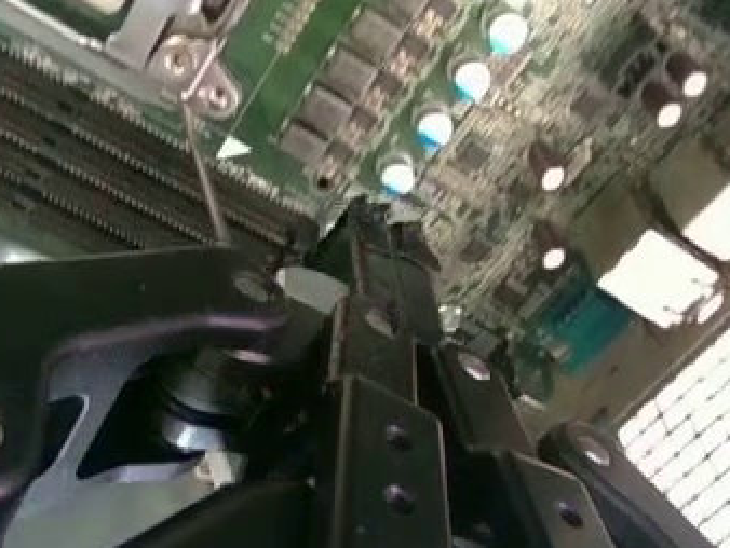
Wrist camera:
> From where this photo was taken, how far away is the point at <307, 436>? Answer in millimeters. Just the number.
99
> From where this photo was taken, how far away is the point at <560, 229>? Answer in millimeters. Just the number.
219
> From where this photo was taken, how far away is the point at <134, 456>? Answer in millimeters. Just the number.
103
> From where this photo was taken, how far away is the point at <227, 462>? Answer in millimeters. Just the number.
116
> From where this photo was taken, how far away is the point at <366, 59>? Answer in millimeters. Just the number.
192
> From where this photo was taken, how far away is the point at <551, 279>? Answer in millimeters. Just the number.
228
